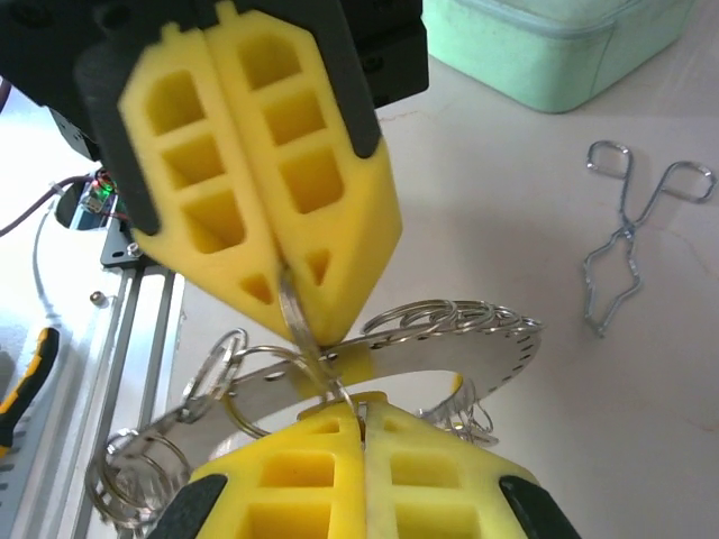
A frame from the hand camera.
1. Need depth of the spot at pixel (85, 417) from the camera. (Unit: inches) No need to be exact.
12 in.
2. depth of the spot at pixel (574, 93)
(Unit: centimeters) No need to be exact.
44 cm.
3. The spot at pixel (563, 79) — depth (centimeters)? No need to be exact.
42 cm.
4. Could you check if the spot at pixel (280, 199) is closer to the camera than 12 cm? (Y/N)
Y.
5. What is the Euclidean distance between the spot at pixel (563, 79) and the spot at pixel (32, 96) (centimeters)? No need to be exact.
45 cm.
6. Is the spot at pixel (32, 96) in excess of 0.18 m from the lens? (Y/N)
N.
